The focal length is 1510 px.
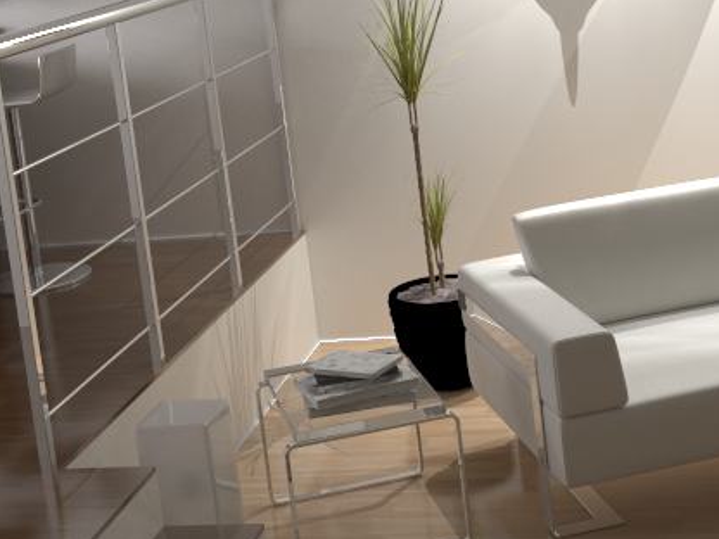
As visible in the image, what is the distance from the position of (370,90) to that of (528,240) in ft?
4.77

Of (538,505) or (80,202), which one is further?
(80,202)

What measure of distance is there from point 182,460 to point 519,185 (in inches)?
87.0

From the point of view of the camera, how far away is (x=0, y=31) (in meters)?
5.98

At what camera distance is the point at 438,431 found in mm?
4956

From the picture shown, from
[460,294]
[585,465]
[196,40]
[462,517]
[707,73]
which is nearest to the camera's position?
[585,465]

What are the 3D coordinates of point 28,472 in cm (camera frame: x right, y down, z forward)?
(-79, 48, 378)

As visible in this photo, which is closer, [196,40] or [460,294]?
[460,294]

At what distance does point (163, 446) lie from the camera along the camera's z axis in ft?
12.8

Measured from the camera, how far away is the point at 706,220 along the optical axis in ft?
14.9

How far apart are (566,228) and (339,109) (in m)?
1.53

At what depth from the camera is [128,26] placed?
5857 mm

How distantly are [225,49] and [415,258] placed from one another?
3.57ft

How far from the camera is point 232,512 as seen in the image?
4.02 meters

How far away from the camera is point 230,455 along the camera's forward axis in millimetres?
4029

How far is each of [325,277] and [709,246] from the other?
1.84 metres

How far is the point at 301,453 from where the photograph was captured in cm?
492

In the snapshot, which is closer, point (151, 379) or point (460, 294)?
point (151, 379)

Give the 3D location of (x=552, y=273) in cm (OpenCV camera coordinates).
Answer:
(56, 1, 446)

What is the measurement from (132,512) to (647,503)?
1.47 meters

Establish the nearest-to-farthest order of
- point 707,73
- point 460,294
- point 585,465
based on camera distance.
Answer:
point 585,465
point 460,294
point 707,73

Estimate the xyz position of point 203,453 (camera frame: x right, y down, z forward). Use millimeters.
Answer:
(-387, 449, 3881)

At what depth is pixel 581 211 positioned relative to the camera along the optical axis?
4499 millimetres
